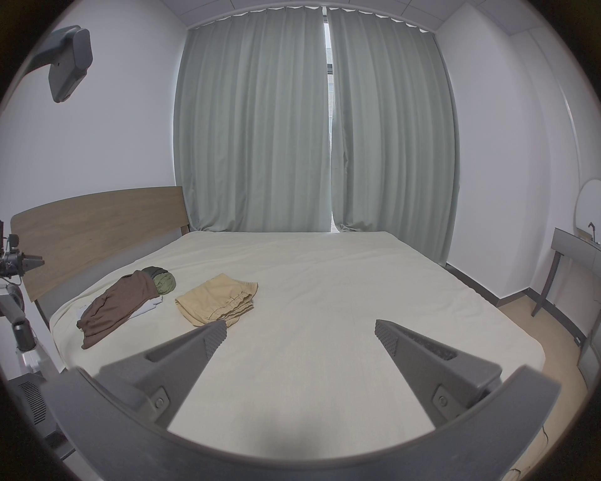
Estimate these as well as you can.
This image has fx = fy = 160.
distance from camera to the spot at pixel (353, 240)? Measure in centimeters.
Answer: 122.1 centimeters.
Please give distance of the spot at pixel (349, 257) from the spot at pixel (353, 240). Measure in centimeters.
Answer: 35.7 centimeters.
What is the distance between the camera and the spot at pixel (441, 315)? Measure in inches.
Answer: 16.2 inches.
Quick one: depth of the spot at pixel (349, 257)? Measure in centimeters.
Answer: 90.4 centimeters.
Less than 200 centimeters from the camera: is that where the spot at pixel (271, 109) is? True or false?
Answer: True.
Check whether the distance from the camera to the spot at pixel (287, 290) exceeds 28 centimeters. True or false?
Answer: True.
